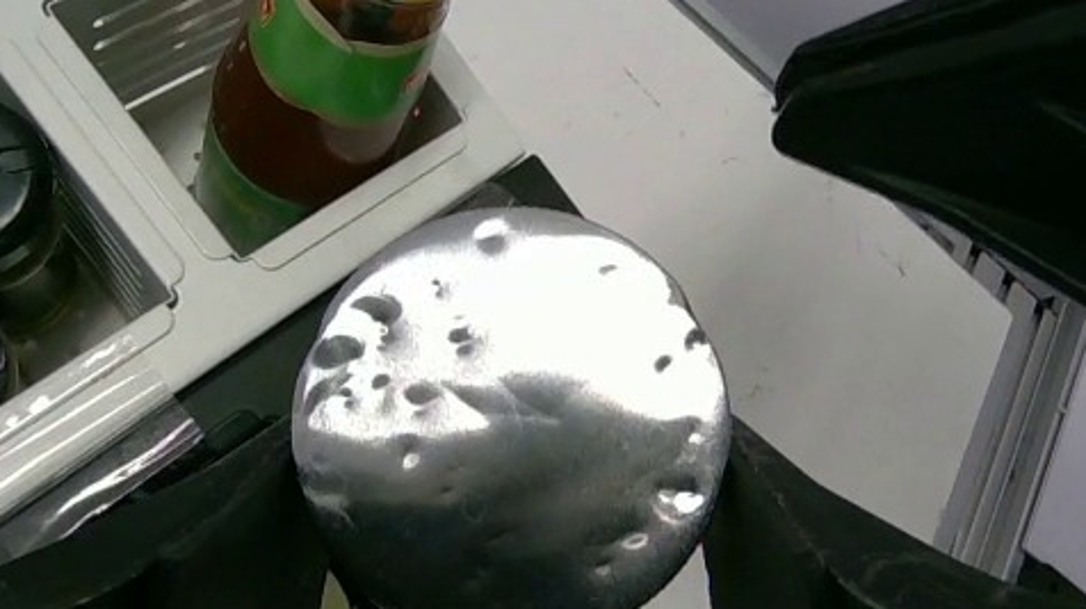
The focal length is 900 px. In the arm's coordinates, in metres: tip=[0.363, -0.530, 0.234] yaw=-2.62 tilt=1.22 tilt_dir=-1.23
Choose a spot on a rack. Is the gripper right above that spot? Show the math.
Rack: at (117, 151)
Where the gripper would land: (518, 431)
Error right in the picture: about -0.070 m
Error up in the picture: about 0.073 m
Picture right, in the arm's axes = (cos(yaw), sin(yaw)) = (cos(-2.62), sin(-2.62)) = (-0.867, -0.498)
Picture up, in the arm's axes = (-sin(yaw), cos(yaw)) = (0.498, -0.867)
Move = error right * picture right + error up * picture up = -0.070 * (-0.867, -0.498) + 0.073 * (0.498, -0.867) = (0.097, -0.028) m
Target = tip + move = (0.363, -0.530) + (0.097, -0.028) = (0.460, -0.558) m
Distance to move = sqrt(0.097^2 + (-0.028)^2) = 0.101 m
Lined up (within 0.02 m)? 0.101 >= 0.02, so no
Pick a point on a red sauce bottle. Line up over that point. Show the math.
Red sauce bottle: at (352, 49)
Where the gripper would land: (518, 431)
Error right in the picture: about -0.027 m
Error up in the picture: about 0.081 m
Picture right, in the arm's axes = (cos(yaw), sin(yaw)) = (cos(-2.62), sin(-2.62)) = (-0.867, -0.498)
Picture up, in the arm's axes = (-sin(yaw), cos(yaw)) = (0.498, -0.867)
Move = error right * picture right + error up * picture up = -0.027 * (-0.867, -0.498) + 0.081 * (0.498, -0.867) = (0.064, -0.057) m
Target = tip + move = (0.363, -0.530) + (0.064, -0.057) = (0.427, -0.587) m
Distance to move = sqrt(0.064^2 + (-0.057)^2) = 0.086 m
Lined up before moving (within 0.02 m)? 0.086 >= 0.02, so no
